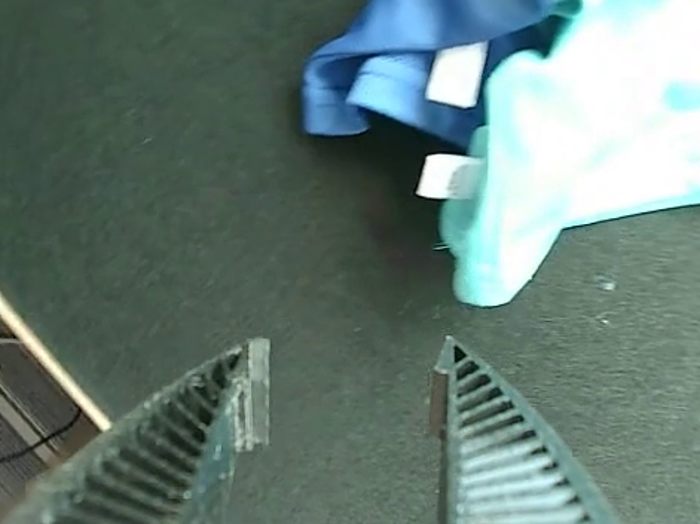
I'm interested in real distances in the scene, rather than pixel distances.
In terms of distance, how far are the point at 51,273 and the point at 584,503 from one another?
0.699 ft

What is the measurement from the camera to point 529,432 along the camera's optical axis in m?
0.10

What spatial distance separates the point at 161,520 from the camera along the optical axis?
87mm

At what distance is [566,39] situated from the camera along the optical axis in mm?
167

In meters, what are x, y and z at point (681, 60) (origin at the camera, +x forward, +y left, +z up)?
(0.192, -0.092, 0.056)

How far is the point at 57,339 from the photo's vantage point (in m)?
0.25

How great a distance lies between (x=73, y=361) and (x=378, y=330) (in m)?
0.12

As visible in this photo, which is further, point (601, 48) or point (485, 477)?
point (601, 48)

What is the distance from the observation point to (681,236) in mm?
231

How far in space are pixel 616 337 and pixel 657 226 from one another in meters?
0.04

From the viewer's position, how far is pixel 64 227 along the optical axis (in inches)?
9.60

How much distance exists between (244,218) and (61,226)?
0.07 meters

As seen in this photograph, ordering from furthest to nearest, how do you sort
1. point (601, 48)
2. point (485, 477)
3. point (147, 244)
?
point (147, 244)
point (601, 48)
point (485, 477)

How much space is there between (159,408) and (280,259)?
13.7 centimetres

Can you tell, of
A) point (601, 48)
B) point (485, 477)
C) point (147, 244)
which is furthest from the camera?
point (147, 244)

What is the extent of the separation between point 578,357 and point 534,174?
9.4 cm

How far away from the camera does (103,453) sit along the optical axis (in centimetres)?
9.5

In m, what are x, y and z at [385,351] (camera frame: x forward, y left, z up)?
(0.246, -0.013, -0.032)

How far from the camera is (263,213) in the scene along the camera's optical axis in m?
0.24

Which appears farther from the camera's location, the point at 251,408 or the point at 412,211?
the point at 412,211

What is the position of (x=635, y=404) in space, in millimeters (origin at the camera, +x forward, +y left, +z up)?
(245, -101, -50)

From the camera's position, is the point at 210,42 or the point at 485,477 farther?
the point at 210,42

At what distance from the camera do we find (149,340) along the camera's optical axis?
0.823 ft
